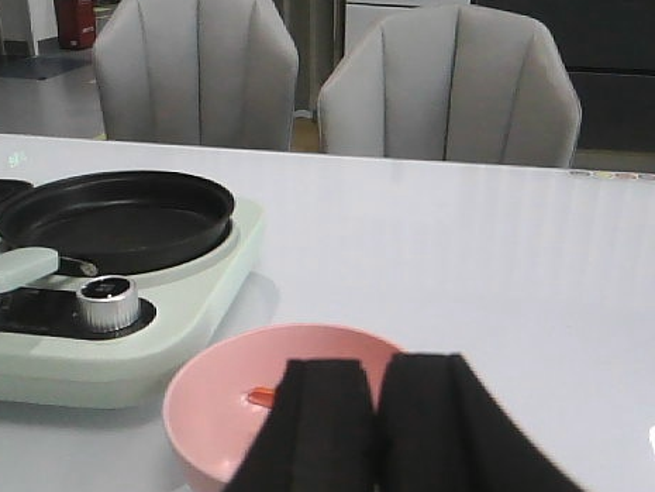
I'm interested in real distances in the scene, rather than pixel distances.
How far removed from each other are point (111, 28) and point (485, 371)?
57.62 inches

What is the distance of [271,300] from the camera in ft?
1.808

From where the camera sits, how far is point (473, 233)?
68.4 cm

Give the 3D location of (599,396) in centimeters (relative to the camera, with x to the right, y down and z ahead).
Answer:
(17.4, 9.6, 44.4)

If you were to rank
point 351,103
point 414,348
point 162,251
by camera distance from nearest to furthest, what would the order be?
1. point 162,251
2. point 414,348
3. point 351,103

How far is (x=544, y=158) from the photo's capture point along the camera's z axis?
1.193 m

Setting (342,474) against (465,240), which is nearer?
(342,474)

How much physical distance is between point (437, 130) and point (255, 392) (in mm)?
1021

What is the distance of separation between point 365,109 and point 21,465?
100.5 centimetres

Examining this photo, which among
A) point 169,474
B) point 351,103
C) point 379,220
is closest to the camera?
point 169,474

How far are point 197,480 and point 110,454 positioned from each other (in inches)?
4.32

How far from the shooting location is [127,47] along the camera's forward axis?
1669mm

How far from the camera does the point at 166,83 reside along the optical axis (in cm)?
174.4

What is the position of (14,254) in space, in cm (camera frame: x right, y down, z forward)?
(-17.4, 0.4, 39.9)

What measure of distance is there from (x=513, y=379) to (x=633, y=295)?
0.177m

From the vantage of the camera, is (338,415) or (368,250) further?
(368,250)

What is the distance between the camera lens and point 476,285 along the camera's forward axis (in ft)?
1.904

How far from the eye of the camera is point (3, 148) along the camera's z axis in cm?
91.0

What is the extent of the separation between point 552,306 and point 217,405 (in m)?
0.301

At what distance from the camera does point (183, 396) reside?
348 mm

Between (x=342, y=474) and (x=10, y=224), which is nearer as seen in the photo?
(x=342, y=474)

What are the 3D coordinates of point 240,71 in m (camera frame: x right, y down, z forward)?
(-0.219, -0.439, 1.740)

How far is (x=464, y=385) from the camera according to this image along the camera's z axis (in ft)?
0.328
